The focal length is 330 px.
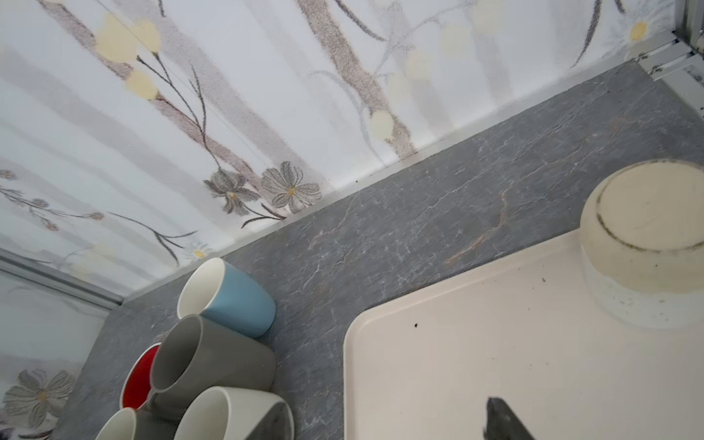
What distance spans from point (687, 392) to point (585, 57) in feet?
1.278

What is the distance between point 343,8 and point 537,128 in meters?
0.275

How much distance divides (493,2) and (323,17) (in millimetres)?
206

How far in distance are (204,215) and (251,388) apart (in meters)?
0.372

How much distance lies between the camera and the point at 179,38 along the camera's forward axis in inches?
17.69

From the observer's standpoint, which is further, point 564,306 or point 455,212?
point 455,212

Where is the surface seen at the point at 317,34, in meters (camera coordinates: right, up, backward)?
(-0.040, 0.219, -0.434)

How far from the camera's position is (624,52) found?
39.6 cm

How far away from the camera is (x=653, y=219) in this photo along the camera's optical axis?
186 millimetres

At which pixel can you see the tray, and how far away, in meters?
(566,382), 0.245 meters

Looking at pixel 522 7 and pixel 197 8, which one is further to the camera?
pixel 197 8

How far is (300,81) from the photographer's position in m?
0.477

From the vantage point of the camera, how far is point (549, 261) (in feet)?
0.986

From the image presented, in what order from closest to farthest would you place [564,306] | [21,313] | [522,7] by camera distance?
[564,306]
[522,7]
[21,313]

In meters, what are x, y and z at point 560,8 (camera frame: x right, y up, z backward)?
(0.255, 0.241, -0.386)

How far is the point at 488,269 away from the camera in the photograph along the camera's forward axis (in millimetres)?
326

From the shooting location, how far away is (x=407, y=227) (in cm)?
43.5

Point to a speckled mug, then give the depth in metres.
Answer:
(658, 244), 0.178 metres

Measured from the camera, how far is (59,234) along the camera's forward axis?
727 millimetres
